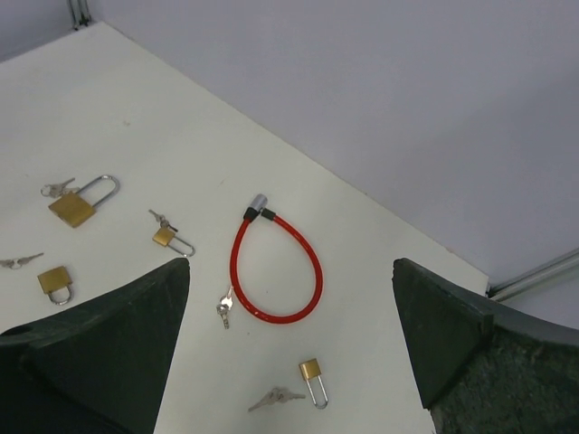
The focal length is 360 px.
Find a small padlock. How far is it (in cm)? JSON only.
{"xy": [57, 279], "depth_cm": 53.1}
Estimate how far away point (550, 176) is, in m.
0.56
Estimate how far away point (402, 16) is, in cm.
51.5
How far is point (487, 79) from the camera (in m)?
0.51
